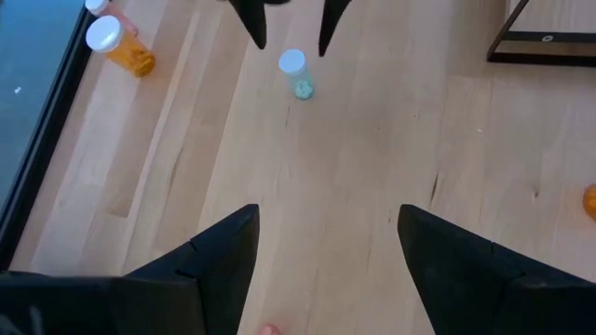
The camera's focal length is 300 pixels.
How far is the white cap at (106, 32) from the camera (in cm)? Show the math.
True size ≈ 4.4 cm
Edges: (91, 48), (118, 21)
Apparent size = √((118 - 91)² + (48 - 21)²) = 38 px
Depth = focal length · true size / apparent size = 300 · 4.4 / 38 = 34.7 cm
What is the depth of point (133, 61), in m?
0.38
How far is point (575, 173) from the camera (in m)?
0.27
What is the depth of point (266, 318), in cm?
29.9
